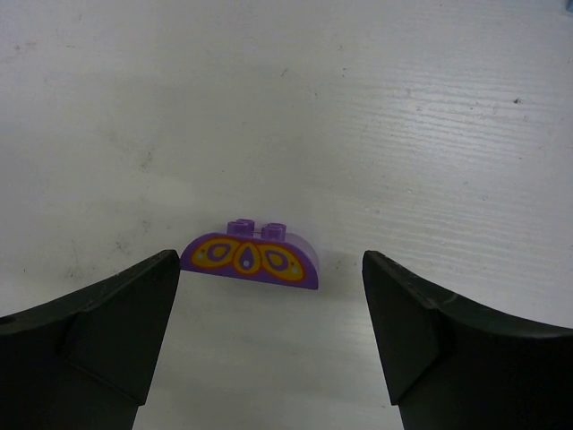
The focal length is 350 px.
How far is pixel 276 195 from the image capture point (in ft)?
0.586

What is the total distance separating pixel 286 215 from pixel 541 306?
0.131 m

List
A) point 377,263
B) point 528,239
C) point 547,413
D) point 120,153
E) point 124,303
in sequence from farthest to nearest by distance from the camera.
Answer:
point 120,153, point 528,239, point 377,263, point 124,303, point 547,413

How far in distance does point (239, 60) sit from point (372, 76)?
67 mm

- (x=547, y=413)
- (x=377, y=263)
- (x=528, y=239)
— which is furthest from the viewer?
(x=528, y=239)

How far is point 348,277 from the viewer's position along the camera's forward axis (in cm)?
17.8

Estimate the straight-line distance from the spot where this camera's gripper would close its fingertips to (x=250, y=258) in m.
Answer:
0.011

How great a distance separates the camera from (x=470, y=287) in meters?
0.171

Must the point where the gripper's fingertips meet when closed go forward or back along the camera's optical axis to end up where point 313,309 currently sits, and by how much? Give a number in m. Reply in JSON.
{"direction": "forward", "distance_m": 0.032}

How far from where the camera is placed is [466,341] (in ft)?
0.225

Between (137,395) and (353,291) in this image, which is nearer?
(137,395)

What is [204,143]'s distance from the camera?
0.181 metres

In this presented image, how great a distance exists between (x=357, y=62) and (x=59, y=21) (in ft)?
0.524

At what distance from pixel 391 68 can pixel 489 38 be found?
0.149ft

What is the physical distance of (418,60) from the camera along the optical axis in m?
0.165

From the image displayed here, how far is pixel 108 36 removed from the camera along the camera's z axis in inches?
7.19

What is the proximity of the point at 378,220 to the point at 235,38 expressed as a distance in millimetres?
116

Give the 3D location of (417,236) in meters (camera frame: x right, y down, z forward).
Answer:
(0.063, 0.008, 0.172)

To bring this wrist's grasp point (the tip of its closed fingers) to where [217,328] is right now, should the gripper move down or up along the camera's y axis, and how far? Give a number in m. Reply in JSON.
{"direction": "down", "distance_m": 0.042}

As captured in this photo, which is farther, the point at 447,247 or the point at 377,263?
the point at 447,247

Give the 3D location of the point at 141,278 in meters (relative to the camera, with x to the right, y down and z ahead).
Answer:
(-0.048, 0.019, 0.113)

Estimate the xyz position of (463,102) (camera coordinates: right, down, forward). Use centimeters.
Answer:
(8.2, -5.5, 16.4)

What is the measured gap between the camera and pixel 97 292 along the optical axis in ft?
0.314

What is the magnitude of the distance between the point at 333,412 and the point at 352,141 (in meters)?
0.142

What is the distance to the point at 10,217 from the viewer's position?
199 millimetres

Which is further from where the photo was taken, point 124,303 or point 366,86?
point 366,86

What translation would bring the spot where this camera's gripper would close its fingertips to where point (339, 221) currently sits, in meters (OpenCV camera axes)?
(0.031, -0.015, 0.027)
